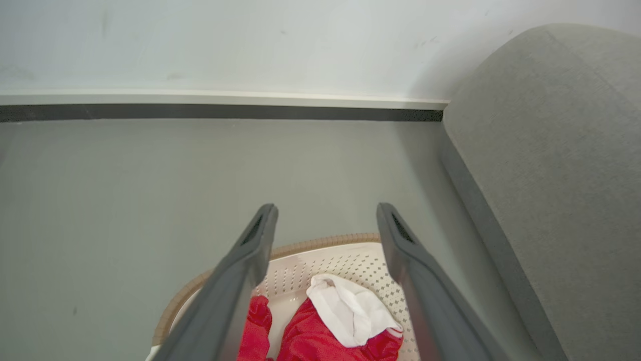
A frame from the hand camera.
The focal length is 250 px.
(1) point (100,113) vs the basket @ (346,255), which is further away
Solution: point (100,113)
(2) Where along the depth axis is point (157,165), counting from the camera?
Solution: 47 centimetres
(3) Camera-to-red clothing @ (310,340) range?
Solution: 31 centimetres
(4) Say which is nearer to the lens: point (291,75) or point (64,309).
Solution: point (64,309)
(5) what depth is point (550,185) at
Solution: 33 centimetres
